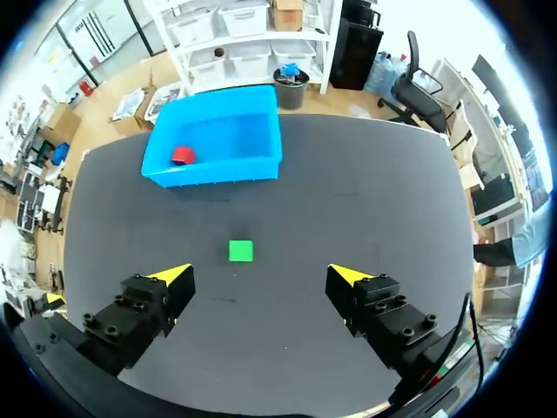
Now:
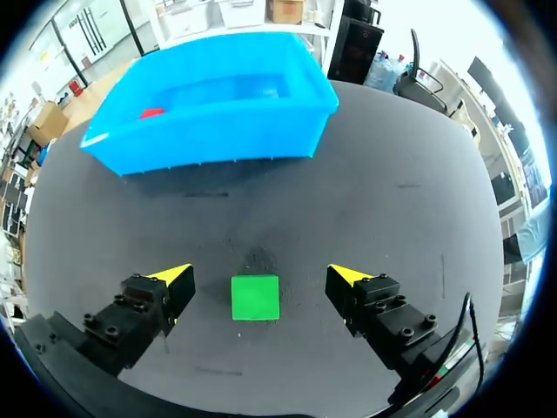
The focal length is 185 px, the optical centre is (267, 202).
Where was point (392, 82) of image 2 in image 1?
[392, 83]
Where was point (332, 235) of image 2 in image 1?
[284, 224]
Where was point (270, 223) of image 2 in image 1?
[251, 216]
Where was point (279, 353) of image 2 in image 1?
[253, 286]
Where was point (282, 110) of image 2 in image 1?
[252, 164]
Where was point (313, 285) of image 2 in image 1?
[272, 249]
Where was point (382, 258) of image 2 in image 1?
[315, 239]
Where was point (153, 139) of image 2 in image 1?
[190, 174]
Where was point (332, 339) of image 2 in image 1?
[283, 282]
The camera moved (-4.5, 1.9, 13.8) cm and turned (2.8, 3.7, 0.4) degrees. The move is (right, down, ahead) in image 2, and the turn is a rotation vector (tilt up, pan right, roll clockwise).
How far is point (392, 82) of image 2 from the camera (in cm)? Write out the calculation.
Same point in image 1: (392, 83)
Lens distortion: too large to triangulate
Estimated depth ≈ 106.4 cm
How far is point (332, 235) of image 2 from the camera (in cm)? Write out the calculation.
Same point in image 1: (284, 224)
Lens distortion: small
Corrected for the turn = (284, 224) rotated by (-2.8, -3.7, -0.4) degrees = (272, 233)
Disparity in x = 272 - 332 = -60 px
Pixels from centre = 272 - 267 = 5 px
Depth = (focal length * move right - pixels from centre * move ahead) / disparity = (185 * (-4.5) - 5 * 13.8) / (-60) = (-832.5 - 69) / (-60) = -901.5 / (-60) = 15.0 cm
